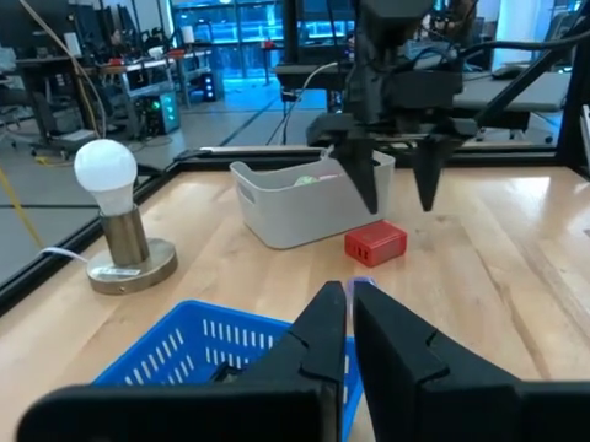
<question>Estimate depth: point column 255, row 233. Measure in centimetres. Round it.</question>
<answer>58 centimetres</answer>
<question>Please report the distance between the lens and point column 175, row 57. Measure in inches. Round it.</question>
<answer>169 inches</answer>
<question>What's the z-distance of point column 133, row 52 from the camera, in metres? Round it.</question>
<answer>4.23 metres</answer>
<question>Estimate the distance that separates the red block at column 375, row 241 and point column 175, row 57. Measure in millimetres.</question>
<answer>4435 millimetres</answer>
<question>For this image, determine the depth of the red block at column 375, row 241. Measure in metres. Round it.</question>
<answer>0.48 metres</answer>
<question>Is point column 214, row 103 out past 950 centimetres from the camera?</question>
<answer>no</answer>
